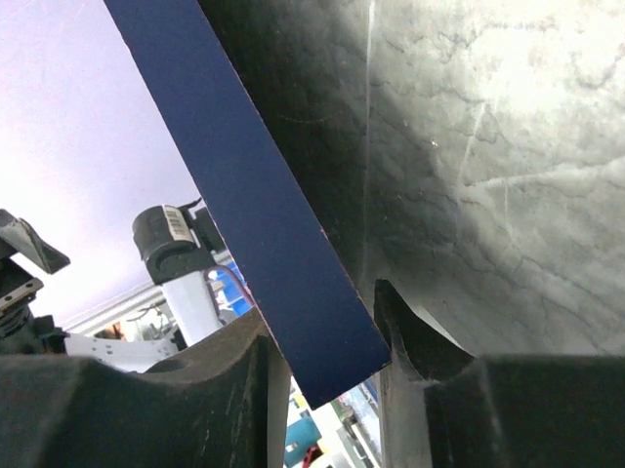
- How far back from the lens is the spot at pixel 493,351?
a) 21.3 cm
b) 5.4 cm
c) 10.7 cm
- c
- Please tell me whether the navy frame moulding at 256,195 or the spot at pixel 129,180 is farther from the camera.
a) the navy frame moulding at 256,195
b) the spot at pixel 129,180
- b
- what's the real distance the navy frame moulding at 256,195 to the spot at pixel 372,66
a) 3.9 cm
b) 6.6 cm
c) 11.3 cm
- a
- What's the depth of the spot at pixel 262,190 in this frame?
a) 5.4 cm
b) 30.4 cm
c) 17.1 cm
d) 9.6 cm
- d
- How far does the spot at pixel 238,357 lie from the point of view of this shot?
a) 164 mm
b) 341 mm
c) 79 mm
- c
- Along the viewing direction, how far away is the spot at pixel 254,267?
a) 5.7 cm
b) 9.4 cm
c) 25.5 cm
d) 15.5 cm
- b
